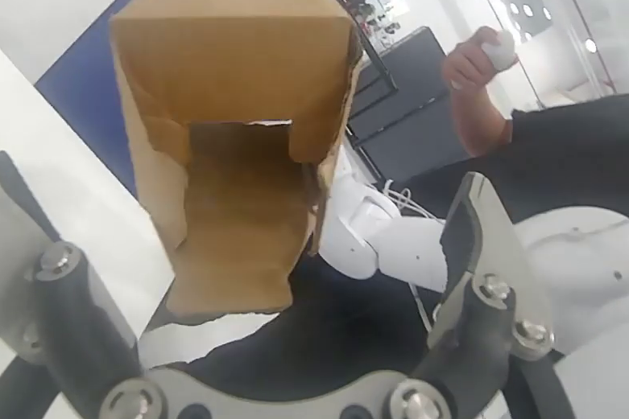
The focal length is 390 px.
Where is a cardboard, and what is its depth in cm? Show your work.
Position in the image: (234, 59)
Edges: (129, 142), (349, 106)
Span in pixels = √((349 - 129)² + (142 - 106)²) = 223 px
Physical span ≈ 7.6 cm
Depth = focal length × physical span / span in pixels = 390 × 7.6 / 223 = 13.3 cm
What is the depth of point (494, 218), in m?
0.108
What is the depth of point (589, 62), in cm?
611.2
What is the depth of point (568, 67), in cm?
626.6
